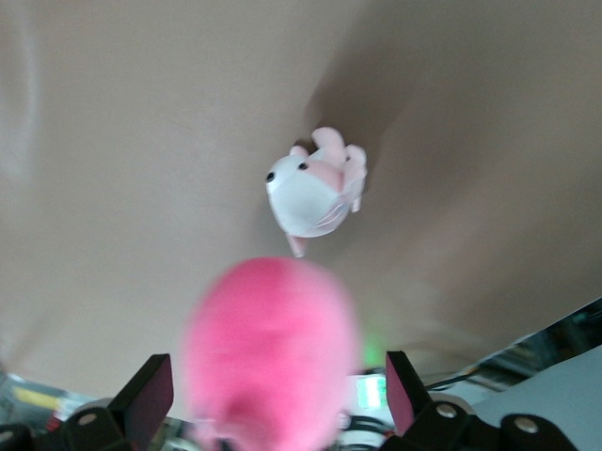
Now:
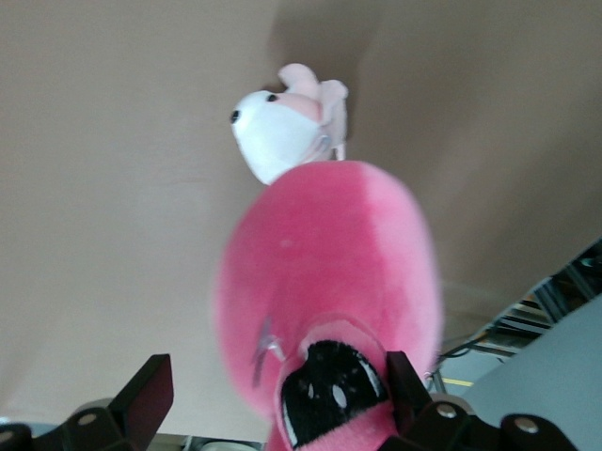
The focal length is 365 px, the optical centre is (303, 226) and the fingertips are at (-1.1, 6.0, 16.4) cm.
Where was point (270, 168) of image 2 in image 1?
[292, 223]
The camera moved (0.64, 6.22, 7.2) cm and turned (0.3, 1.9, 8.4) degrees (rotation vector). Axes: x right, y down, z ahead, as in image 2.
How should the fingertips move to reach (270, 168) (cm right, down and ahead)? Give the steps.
In image 1: (292, 223)
Lens distortion: small
Corrected for the turn = (292, 223) rotated by (-0.3, -1.9, -8.4) degrees = (280, 227)
Disparity in y = 227 - 168 = 59 px
Pixels from centre = 227 - 226 = 1 px
Depth = (focal length × move down - pixels from centre × move ahead) / disparity = (365 × 6.22 - 1 × 7.2) / 59 = (2270.3 - 7.2) / 59 = 2263.1 / 59 = 38.4 cm
Right of the camera = (x - centre x) × depth / focal length = (270 - 303) × 38.4 / 365 = -3.5 cm
Down from the camera = (y - centre y) × depth / focal length = (168 - 226) × 38.4 / 365 = -6.1 cm
Offset = (right, down, depth) - fingertips = (-3.5, -6.1, 38.4) - (-1.1, 6.0, 16.4) = (-2.4, -12.1, 22.0) cm
If I closed now, would that point be between the fingertips? no
